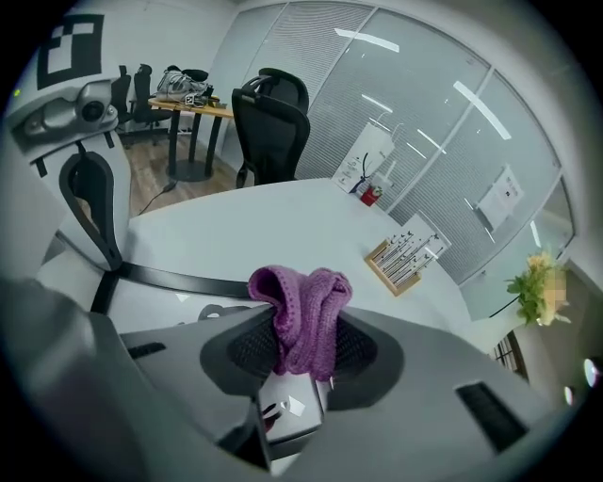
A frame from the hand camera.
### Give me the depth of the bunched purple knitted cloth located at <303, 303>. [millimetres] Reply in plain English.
It's about 89 millimetres away.

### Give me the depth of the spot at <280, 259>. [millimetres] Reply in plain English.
It's about 185 millimetres away.

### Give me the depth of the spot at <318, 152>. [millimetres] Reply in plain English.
It's about 1226 millimetres away.

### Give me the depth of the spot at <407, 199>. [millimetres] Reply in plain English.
It's about 1025 millimetres away.

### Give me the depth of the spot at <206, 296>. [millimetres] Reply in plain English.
It's about 107 millimetres away.

